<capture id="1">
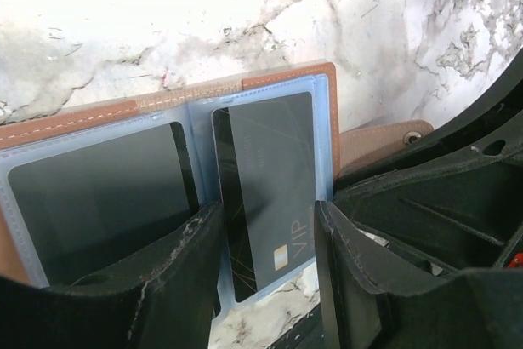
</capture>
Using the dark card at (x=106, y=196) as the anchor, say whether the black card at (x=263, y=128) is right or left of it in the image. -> Right.
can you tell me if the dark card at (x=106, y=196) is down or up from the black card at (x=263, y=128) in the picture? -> Down.
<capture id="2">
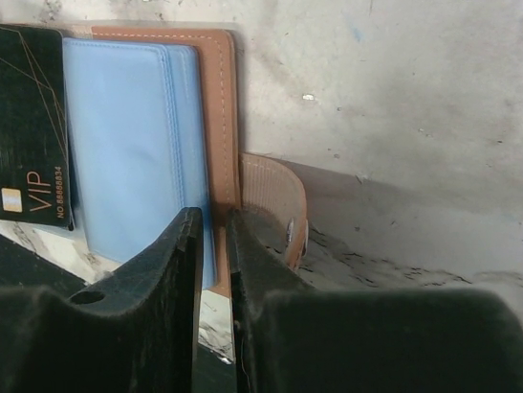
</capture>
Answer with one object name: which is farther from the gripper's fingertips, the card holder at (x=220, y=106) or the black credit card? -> The black credit card.
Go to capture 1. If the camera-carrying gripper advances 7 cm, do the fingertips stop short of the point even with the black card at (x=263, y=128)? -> No.
